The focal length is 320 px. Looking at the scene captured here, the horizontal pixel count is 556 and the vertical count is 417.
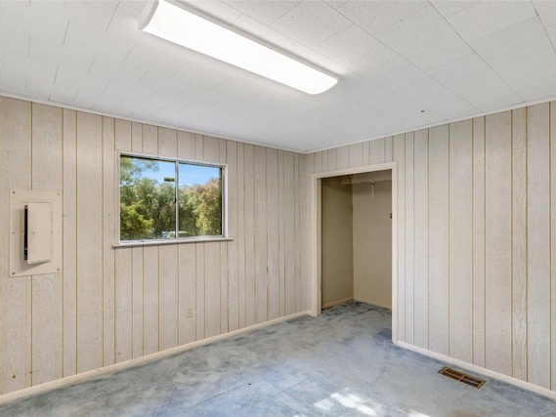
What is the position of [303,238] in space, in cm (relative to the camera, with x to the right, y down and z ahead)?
(38, 45, 477)

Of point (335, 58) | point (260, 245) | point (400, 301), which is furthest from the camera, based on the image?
point (260, 245)

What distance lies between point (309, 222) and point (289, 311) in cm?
130

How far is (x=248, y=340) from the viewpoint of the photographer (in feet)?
12.4

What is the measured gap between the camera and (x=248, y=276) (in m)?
4.13

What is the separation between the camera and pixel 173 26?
62.5 inches

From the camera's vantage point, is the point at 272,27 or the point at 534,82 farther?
the point at 534,82

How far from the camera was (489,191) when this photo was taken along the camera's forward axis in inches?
116

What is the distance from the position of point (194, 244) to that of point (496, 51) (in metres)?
3.14

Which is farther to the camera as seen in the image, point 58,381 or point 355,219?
point 355,219

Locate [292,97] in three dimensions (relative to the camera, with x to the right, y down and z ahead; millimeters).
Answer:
(118, -891, 2581)

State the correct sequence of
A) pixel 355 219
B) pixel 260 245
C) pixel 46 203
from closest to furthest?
pixel 46 203, pixel 260 245, pixel 355 219

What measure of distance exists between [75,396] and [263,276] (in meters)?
2.29

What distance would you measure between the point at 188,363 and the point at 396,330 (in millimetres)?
2269

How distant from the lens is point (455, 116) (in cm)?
306

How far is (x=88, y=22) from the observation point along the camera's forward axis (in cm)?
162

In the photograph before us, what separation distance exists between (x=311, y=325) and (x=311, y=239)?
1.19 metres

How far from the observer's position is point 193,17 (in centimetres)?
154

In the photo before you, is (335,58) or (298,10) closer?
(298,10)

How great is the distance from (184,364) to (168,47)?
279 centimetres

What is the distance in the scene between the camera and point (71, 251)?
2.88m

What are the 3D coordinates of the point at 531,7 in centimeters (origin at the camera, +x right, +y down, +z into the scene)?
(116, -92, 146)

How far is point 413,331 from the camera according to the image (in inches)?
137
